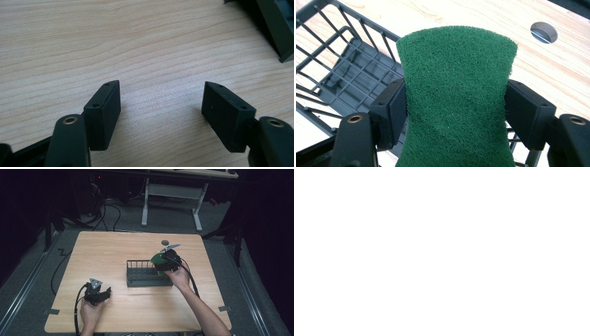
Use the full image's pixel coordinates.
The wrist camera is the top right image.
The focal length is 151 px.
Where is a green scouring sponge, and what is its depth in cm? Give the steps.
Location: (457, 97)
Edge pixels: (406, 96), (503, 96)
Size in pixels = 503 - 406 = 97 px
Real size ≈ 5.5 cm
Depth = focal length · real size / size in pixels = 151 · 5.5 / 97 = 8.6 cm
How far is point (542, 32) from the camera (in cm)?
28.2
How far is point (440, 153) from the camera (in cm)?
8.3
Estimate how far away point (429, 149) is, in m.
0.083
